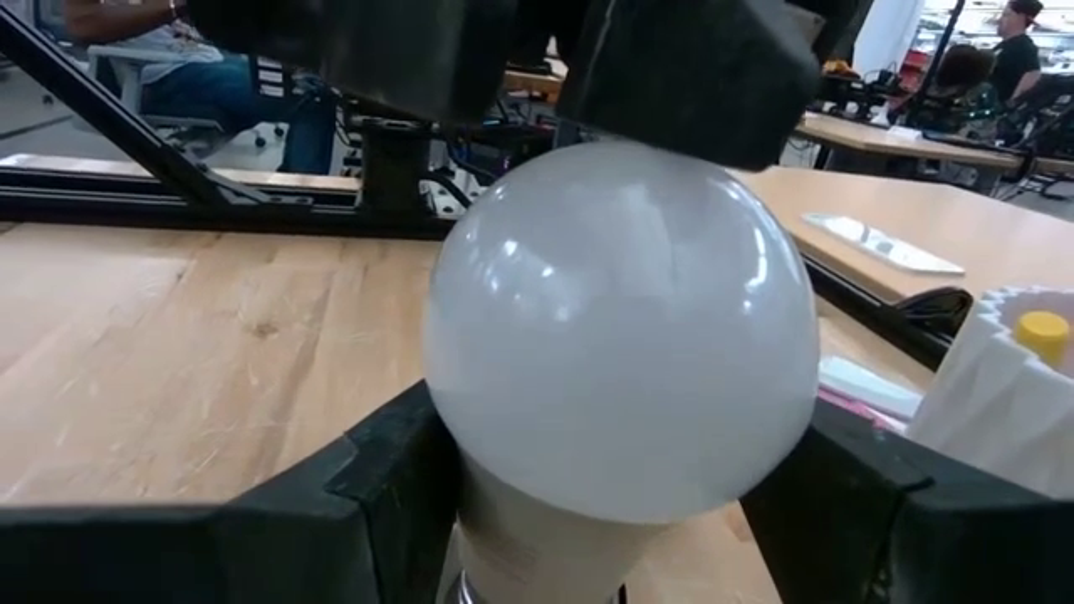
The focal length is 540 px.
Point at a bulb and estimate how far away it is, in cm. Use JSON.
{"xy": [621, 319], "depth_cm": 6.2}
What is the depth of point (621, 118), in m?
0.065
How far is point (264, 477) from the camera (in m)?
0.198
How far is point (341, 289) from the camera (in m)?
0.337
